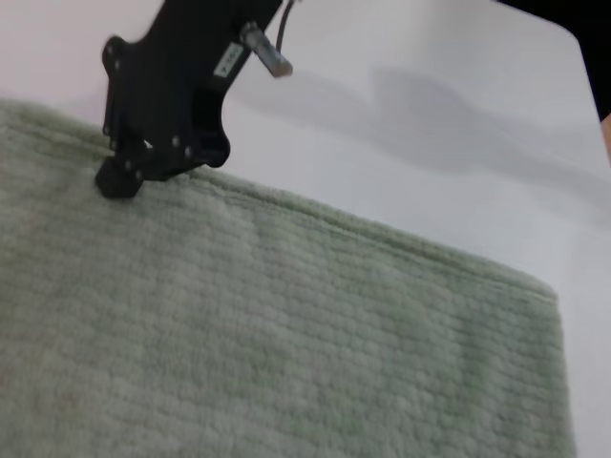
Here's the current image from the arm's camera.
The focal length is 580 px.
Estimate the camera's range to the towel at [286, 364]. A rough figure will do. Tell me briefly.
From where the picture was taken, the towel at [286, 364] is about 29 cm away.

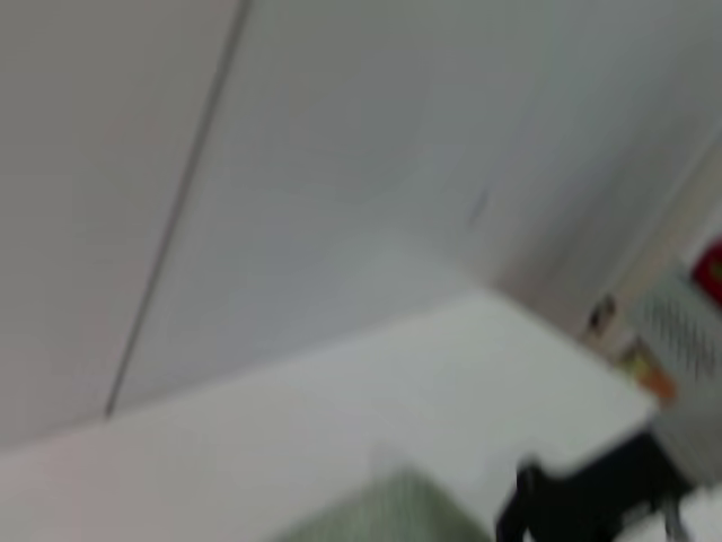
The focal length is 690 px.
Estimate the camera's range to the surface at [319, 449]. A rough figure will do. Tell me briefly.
From where the picture was taken, the surface at [319, 449] is about 51 cm away.

